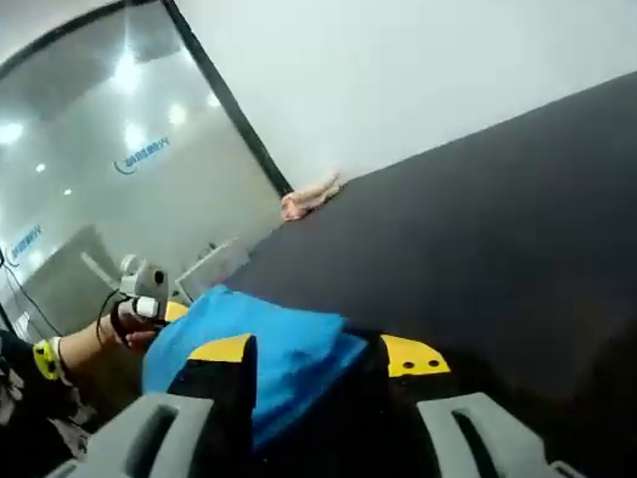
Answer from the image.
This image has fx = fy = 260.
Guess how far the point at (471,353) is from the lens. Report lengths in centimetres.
9.5

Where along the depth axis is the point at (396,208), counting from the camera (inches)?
13.2

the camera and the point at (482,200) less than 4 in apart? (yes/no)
no

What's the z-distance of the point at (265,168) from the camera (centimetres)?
105.3

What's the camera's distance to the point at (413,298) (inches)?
6.2

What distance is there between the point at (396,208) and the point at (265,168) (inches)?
32.8

